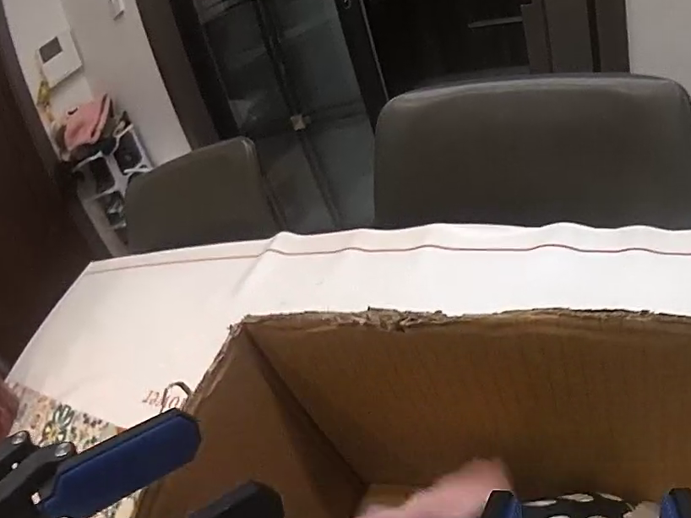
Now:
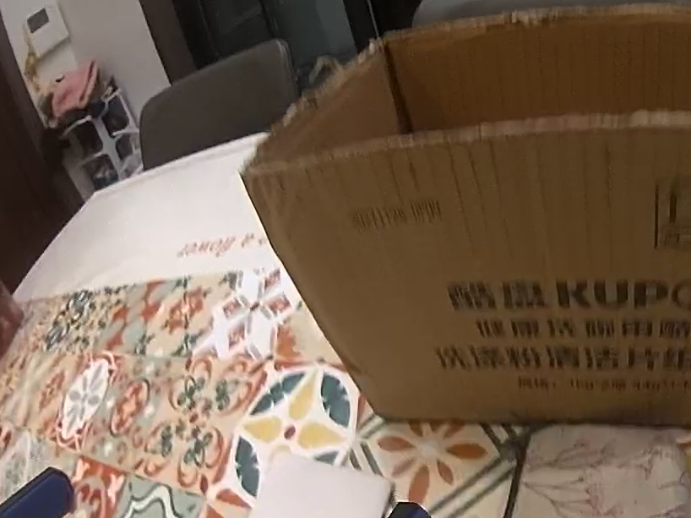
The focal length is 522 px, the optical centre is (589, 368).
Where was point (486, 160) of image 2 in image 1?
out of view
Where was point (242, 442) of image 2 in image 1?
out of view
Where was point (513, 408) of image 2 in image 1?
out of view
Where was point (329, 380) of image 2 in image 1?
out of view
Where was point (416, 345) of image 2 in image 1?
out of view
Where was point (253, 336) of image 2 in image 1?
out of view
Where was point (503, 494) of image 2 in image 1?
out of view
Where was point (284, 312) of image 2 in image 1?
out of view
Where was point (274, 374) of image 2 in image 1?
out of view
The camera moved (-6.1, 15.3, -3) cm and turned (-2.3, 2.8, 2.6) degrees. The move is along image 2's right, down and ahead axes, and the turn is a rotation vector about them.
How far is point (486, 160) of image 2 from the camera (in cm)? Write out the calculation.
In image 1: out of view, so can't triangulate
Depth ≈ 13.2 cm
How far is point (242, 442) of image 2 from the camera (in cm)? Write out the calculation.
In image 1: out of view, so can't triangulate
Depth ≈ 25.6 cm
